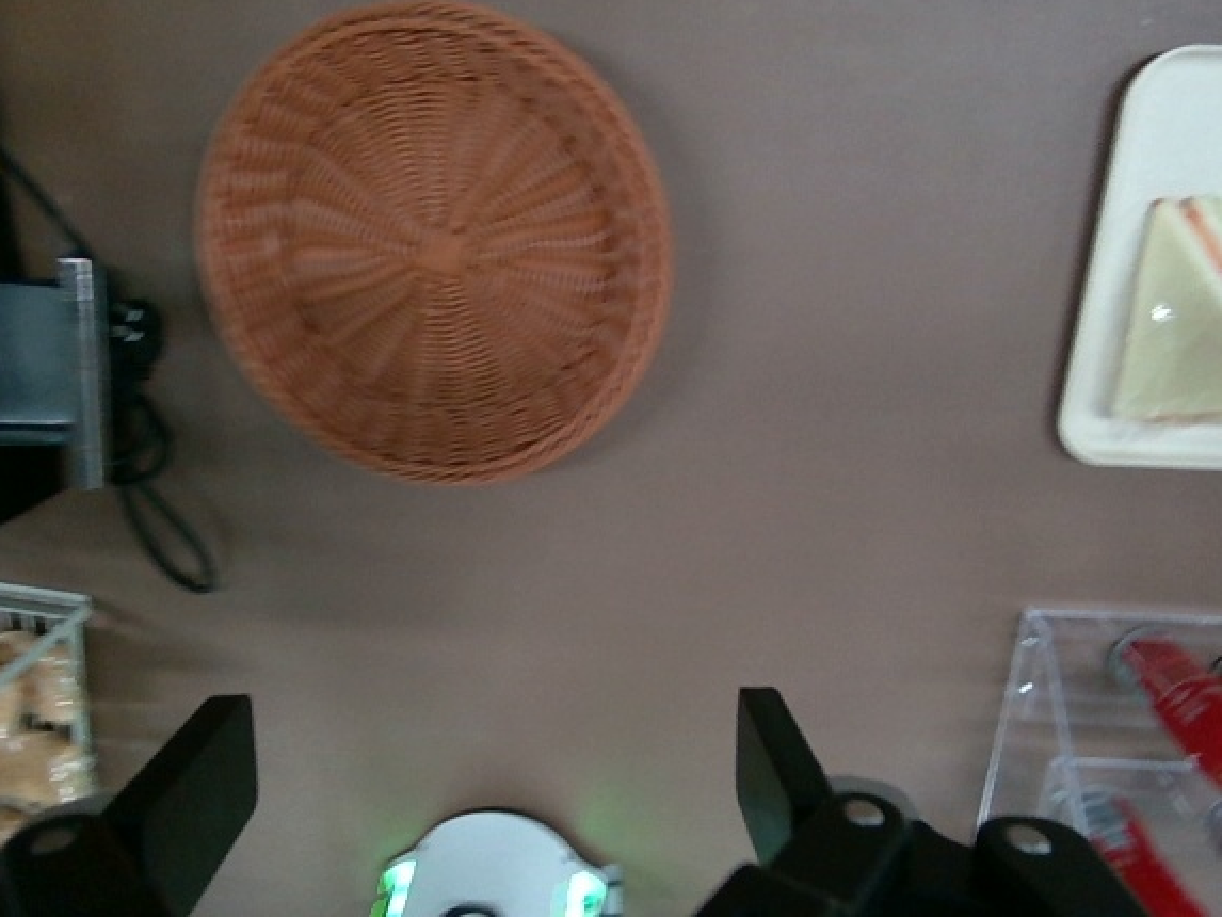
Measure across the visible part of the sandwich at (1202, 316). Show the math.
Real size ≈ 14.9 cm
Edges: (1202, 197), (1202, 419)
Size in the image = 419 - 197 = 222 px
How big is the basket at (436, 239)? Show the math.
Real size ≈ 29.2 cm
Edges: (262, 67), (611, 416)
Size in the image = √((611 - 262)² + (416 - 67)²) = 494 px
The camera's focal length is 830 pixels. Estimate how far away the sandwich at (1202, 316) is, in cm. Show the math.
Distance from the camera = focal length × real size / size in the image = 830 × 14.9 / 222 = 55.7 cm
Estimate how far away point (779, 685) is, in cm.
65.3
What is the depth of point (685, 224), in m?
0.544
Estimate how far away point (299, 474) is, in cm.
62.0
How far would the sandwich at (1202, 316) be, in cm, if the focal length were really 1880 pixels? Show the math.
Distance from the camera = focal length × real size / size in the image = 1880 × 14.9 / 222 = 126.2 cm
